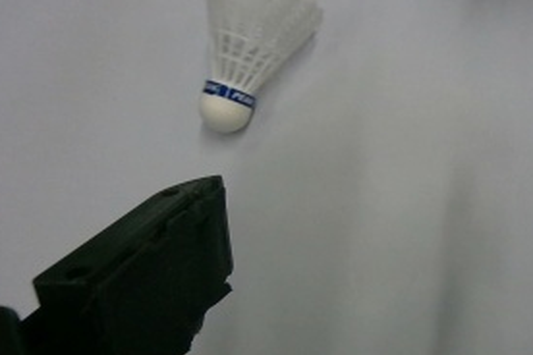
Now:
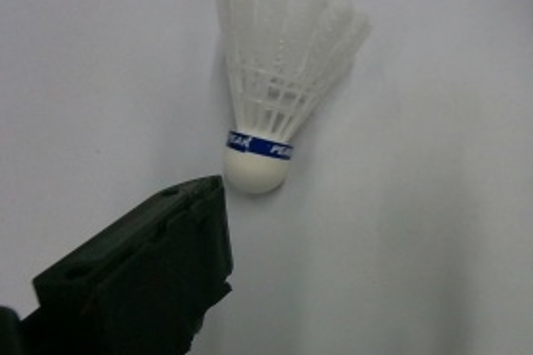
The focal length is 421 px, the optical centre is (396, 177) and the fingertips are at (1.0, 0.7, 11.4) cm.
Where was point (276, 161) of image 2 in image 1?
[242, 108]
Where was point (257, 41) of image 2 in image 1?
[226, 11]
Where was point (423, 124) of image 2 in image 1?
[366, 91]
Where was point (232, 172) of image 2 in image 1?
[206, 112]
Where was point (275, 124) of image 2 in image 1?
[239, 76]
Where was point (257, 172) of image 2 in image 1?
[226, 114]
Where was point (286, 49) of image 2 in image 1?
[247, 17]
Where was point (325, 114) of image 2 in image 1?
[288, 79]
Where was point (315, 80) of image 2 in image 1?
[271, 44]
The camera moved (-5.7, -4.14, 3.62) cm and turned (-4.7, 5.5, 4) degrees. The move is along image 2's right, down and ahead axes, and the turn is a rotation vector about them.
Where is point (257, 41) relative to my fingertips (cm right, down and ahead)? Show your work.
Same point in image 1: (226, 11)
Lens distortion: small
Corrected for the turn = (226, 11) rotated by (4.7, -5.5, -4) degrees = (156, -24)
Disparity in x = 156 - 257 = -101 px
Pixels from centre = 156 - 396 = -240 px
Depth = (focal length × move right - pixels from centre × move ahead) / disparity = (421 × (-5.7) - (-240) × 3.62) / (-101) = (-2399.7 - (-868.8)) / (-101) = -1530.9 / (-101) = 15.2 cm
Right of the camera = (x - centre x) × depth / focal length = (257 - 396) × 15.2 / 421 = -5.0 cm
Down from the camera = (y - centre y) × depth / focal length = (41 - 177) × 15.2 / 421 = -4.9 cm
From the fingertips = (right, down, depth) - fingertips = (-5.0, -4.9, 15.2) - (1.0, 0.7, 11.4) = (-6.0, -5.6, 3.8) cm
Between the fingers? no
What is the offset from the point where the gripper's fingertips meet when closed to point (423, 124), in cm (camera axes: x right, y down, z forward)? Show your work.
Same point in image 1: (366, 91)
Lens distortion: small
Corrected for the turn = (366, 91) rotated by (4.7, -5.5, -4) degrees = (317, 57)
Disparity in x = 317 - 423 = -106 px
Pixels from centre = 317 - 396 = -79 px
Depth = (focal length × move right - pixels from centre × move ahead) / disparity = (421 × (-5.7) - (-79) × 3.62) / (-106) = (-2399.7 - (-285.98)) / (-106) = -2113.72 / (-106) = 19.9 cm
Right of the camera = (x - centre x) × depth / focal length = (423 - 396) × 19.9 / 421 = 1.3 cm
Down from the camera = (y - centre y) × depth / focal length = (124 - 177) × 19.9 / 421 = -2.5 cm
From the fingertips = (right, down, depth) - fingertips = (1.3, -2.5, 19.9) - (1.0, 0.7, 11.4) = (0.3, -3.2, 8.5) cm
Between the fingers? no
